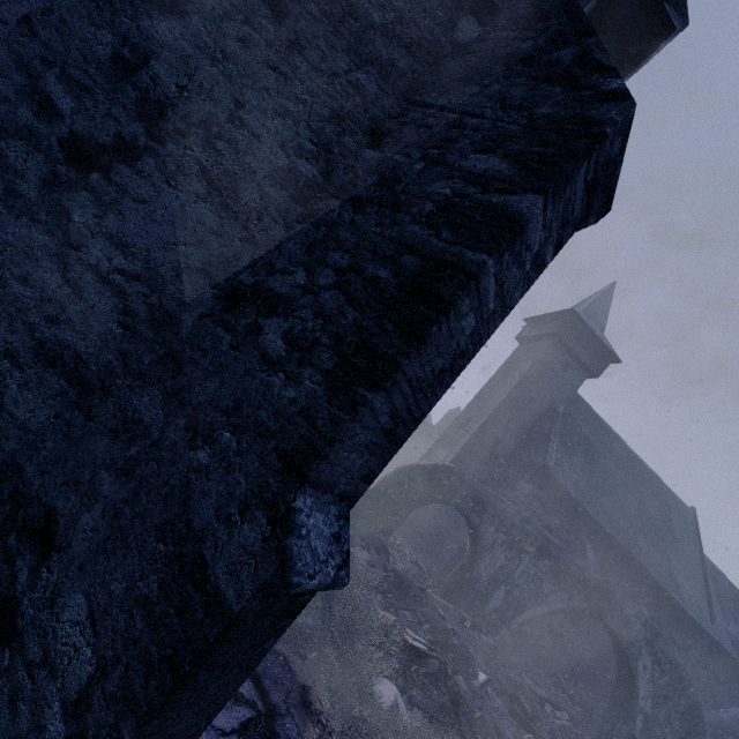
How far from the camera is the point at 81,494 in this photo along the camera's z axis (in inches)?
78.2

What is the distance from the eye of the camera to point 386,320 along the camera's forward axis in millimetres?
1886

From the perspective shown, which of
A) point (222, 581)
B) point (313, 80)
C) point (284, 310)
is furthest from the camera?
point (313, 80)

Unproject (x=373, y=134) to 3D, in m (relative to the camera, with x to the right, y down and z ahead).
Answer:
(0.03, -1.69, 2.66)

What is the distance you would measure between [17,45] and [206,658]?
143 inches

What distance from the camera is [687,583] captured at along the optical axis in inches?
783

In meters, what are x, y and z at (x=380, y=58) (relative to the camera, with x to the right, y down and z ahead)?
(0.08, -2.26, 2.68)

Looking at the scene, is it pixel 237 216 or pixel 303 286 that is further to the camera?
pixel 237 216

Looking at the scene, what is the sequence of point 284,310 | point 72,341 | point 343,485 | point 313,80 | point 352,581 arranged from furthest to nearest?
point 352,581, point 313,80, point 72,341, point 284,310, point 343,485

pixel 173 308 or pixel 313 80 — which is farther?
pixel 313 80

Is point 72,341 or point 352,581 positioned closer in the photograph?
point 72,341

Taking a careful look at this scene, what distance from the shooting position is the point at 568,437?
19.9 metres

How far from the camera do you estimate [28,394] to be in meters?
2.27

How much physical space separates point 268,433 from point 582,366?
75.2 feet

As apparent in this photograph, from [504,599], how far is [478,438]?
812cm

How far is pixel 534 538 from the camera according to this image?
43.2 ft

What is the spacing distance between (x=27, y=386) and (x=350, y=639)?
5.40 metres

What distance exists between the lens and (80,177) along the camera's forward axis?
7.70 ft

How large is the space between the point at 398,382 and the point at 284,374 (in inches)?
24.0

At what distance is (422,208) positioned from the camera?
7.07ft

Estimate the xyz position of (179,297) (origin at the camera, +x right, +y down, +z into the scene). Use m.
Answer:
(-1.25, -0.47, 2.43)

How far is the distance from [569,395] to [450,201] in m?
21.7

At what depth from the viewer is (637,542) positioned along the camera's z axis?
1902cm
